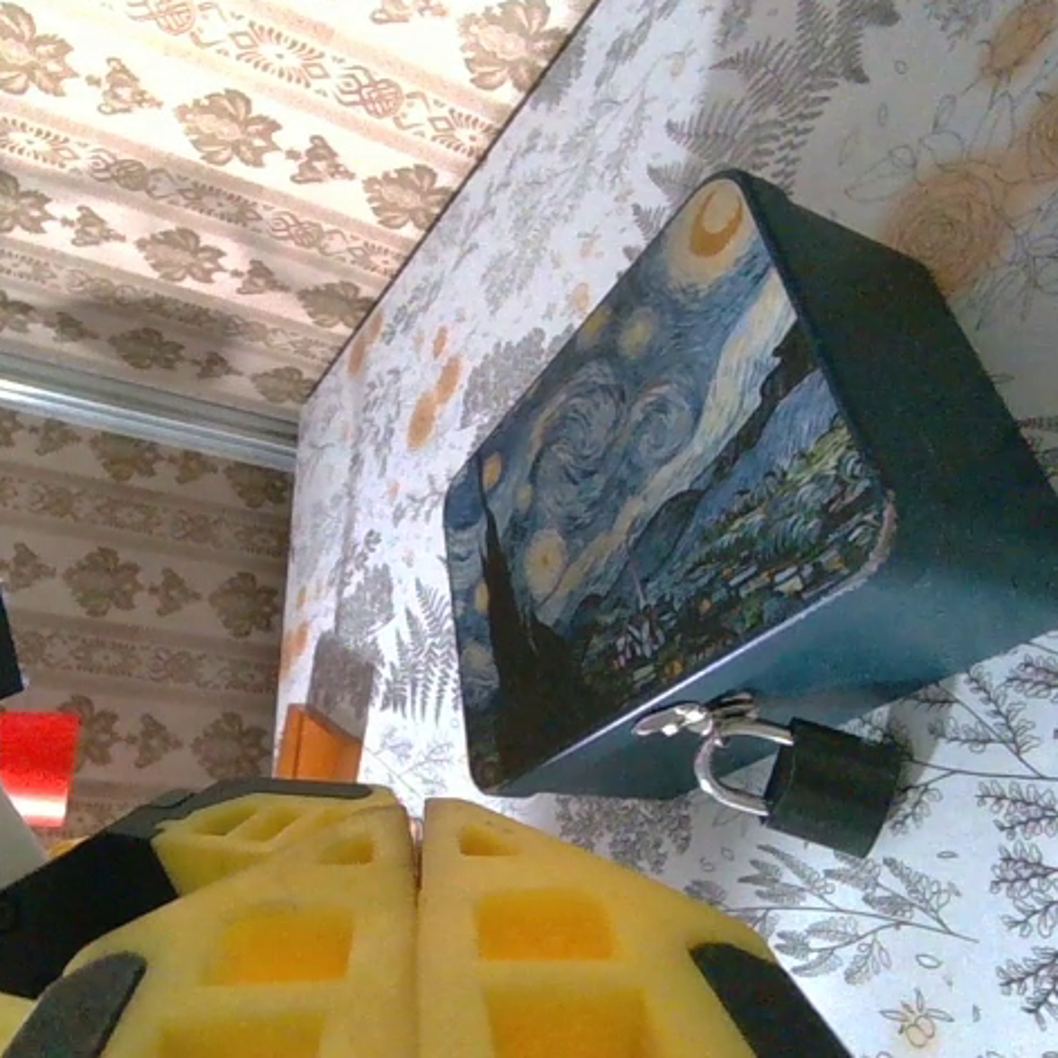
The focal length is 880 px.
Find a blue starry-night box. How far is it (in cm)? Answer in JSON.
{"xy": [769, 486], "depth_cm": 20.3}
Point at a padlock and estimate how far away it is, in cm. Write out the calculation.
Pixel: (830, 794)
Opposite edges: (702, 744), (887, 805)
Size in pixels = √((887 − 702)² + (805 − 744)²) = 195 px
Physical size ≈ 5.0 cm
Depth = focal length × physical size ÷ size in pixels = 880 × 5.0 ÷ 195 = 22.6 cm
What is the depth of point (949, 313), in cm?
24.6
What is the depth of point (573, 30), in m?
0.51
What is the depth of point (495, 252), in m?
0.54
